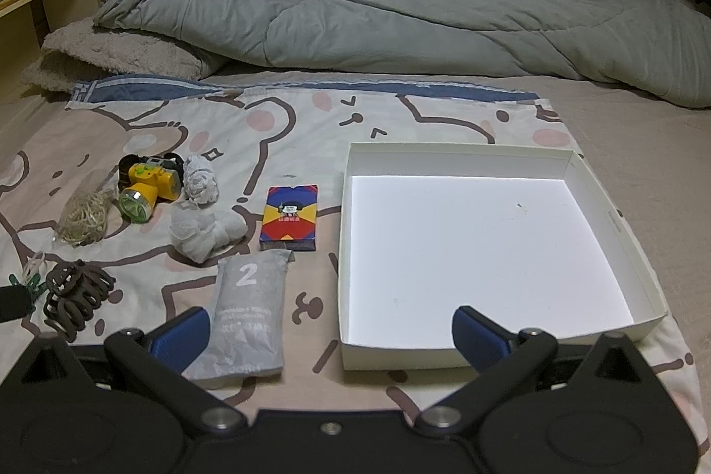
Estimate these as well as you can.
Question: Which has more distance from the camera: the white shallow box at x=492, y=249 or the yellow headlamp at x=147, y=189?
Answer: yellow headlamp

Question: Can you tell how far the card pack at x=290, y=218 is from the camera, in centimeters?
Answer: 41.4

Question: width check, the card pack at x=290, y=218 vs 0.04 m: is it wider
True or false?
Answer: True

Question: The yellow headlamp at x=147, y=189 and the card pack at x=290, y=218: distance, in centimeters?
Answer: 20.1

